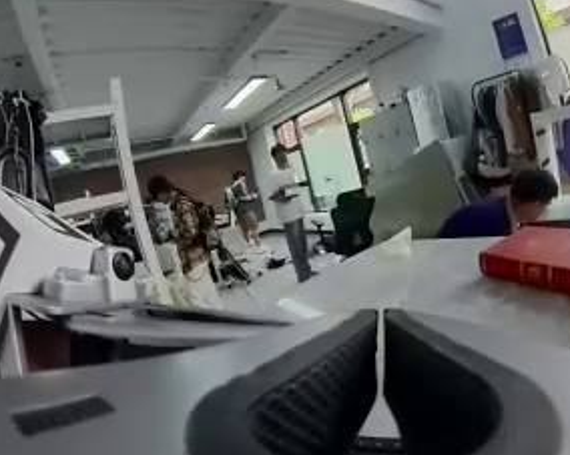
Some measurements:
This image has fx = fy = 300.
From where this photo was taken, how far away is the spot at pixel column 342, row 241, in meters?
3.309 meters
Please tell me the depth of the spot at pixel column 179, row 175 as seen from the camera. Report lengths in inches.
209.1 inches
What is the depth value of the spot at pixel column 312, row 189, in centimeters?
517.8 centimeters
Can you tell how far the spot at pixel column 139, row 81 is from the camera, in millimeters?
3547 millimeters
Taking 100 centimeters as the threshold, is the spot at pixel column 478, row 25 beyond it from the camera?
Yes
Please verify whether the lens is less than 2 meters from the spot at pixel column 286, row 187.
No
